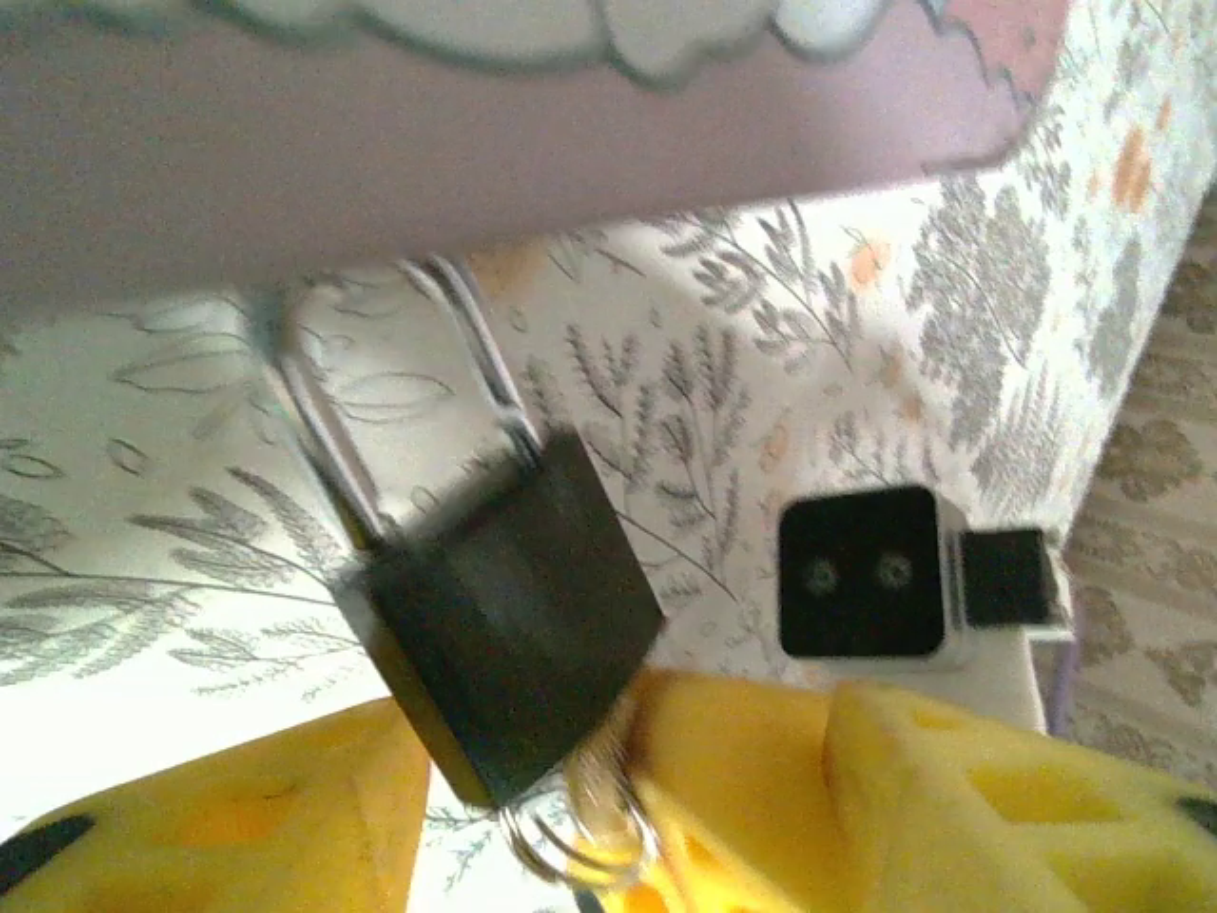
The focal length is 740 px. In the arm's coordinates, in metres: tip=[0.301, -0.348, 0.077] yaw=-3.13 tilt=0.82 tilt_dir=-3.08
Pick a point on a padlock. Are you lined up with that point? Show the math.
Padlock: at (504, 613)
Spot straight below the gripper: (629, 728)
Offset right in the picture ≈ -0.016 m
Offset up in the picture ≈ 0.024 m
Picture right, in the arm's axes = (cos(yaw), sin(yaw)) = (cos(-3.13), sin(-3.13)) = (-1.000, -0.012)
Picture up, in the arm's axes = (-sin(yaw), cos(yaw)) = (0.012, -1.000)
Move = offset right * picture right + offset up * picture up = -0.016 * (-1.000, -0.012) + 0.024 * (0.012, -1.000) = (0.016, -0.024) m
Goal = tip + move = (0.301, -0.348) + (0.016, -0.024) = (0.317, -0.372) m
Distance to move = sqrt(0.016^2 + (-0.024)^2) = 0.029 m
Lined up (within 0.02 m)? 0.029 >= 0.02, so no
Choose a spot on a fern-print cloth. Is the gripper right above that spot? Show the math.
Fern-print cloth: at (940, 333)
Spot straight below the gripper: (629, 728)
Offset right in the picture ≈ 0.226 m
Offset up in the picture ≈ -0.003 m
Picture right, in the arm's axes = (cos(yaw), sin(yaw)) = (cos(-3.13), sin(-3.13)) = (-1.000, -0.012)
Picture up, in the arm's axes = (-sin(yaw), cos(yaw)) = (0.012, -1.000)
Move = offset right * picture right + offset up * picture up = 0.226 * (-1.000, -0.012) + (-0.003) * (0.012, -1.000) = (-0.226, 0.000) m
Goal = tip + move = (0.301, -0.348) + (-0.226, 0.000) = (0.075, -0.348) m
Distance to move = sqrt((-0.226)^2 + 0.000^2) = 0.226 m
Lined up (within 0.02 m)? 0.226 >= 0.02, so no
